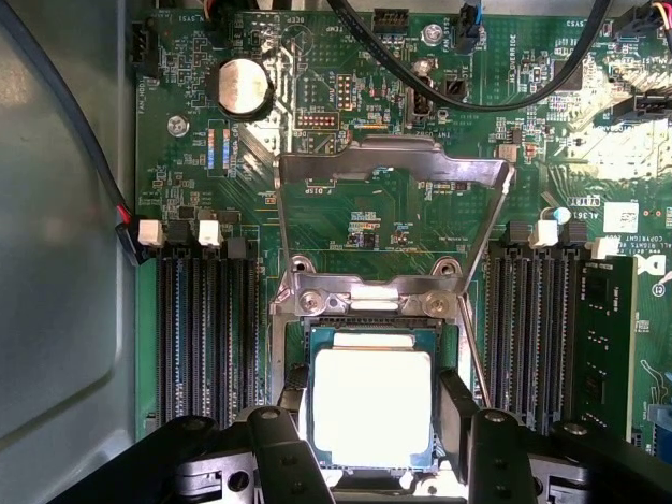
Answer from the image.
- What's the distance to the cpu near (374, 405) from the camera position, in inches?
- 6.0 in
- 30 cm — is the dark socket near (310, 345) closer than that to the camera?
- yes
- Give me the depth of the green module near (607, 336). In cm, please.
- 13.9 cm
